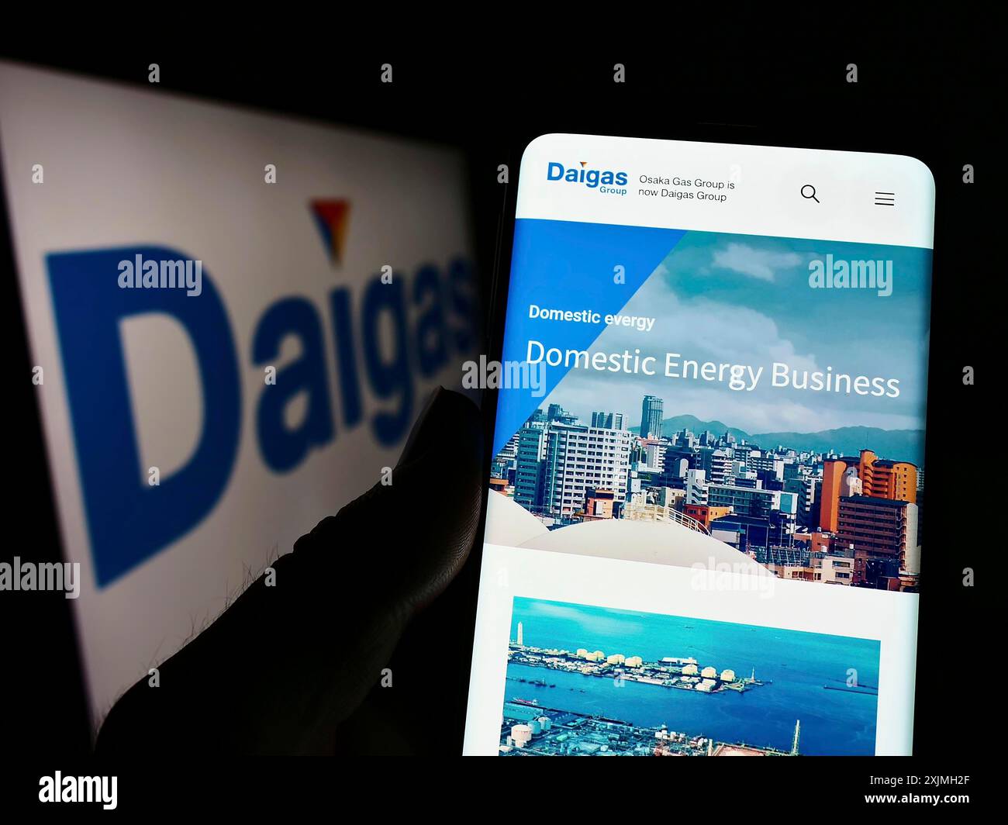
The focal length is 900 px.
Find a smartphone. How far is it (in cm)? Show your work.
Location: (705, 452)
Endpoints: (675, 754), (741, 150)
Span in pixels = sqrt((741 - 675)**2 + (754 - 150)**2) = 608 px
Real span ~ 10.2 cm
Depth = focal length * real span / span in pixels = 900 * 10.2 / 608 = 15.1 cm
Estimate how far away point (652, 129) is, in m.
0.16
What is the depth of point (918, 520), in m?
0.15
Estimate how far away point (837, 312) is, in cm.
15.3
